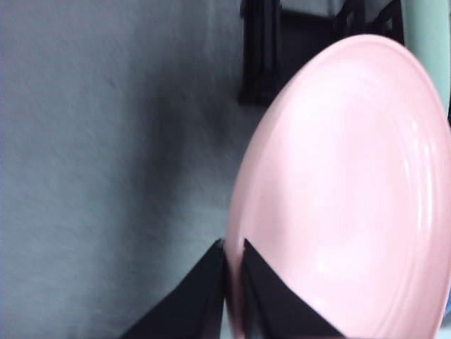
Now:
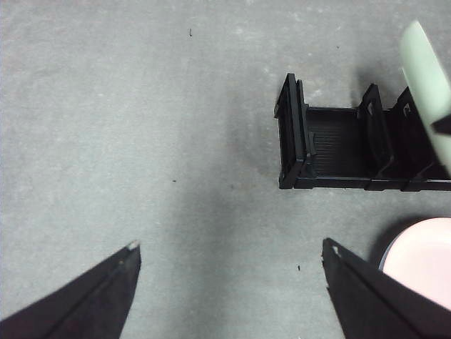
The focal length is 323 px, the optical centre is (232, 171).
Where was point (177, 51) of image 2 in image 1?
out of view
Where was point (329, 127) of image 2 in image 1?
[300, 37]
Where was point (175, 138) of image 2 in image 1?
[113, 26]
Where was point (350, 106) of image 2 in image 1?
[326, 13]
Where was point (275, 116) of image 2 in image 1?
[241, 15]
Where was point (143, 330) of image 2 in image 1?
[74, 250]
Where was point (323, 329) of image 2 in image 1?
hidden
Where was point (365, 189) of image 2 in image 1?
hidden
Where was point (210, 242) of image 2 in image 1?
[156, 159]
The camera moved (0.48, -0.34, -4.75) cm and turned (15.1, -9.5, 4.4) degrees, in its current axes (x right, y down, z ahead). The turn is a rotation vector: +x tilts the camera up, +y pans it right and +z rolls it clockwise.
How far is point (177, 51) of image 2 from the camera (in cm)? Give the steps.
Same point in image 1: out of view, so can't triangulate
Estimated depth ≈ 49.0 cm
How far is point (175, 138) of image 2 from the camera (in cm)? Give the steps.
Same point in image 1: (113, 26)
Lens distortion: small
Corrected for the turn = (113, 26) rotated by (-15.1, 9.5, -4.4) degrees = (171, 130)
Parallax in y = 130 - 138 = -8 px, too small to triangulate
Estimated depth ≈ 43.0 cm
